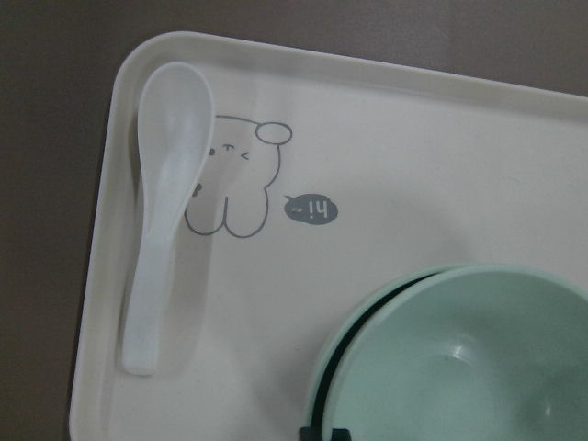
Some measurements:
[request] Quick one: depth of the white spoon?
[reply] Approximately 20.0 cm.
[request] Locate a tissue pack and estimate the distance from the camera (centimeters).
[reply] I can't see the tissue pack here.
[request] What's the 3D distance the spot at pixel column 330, row 68 to the spot at pixel column 234, row 338?
[reply] Approximately 14.9 cm.
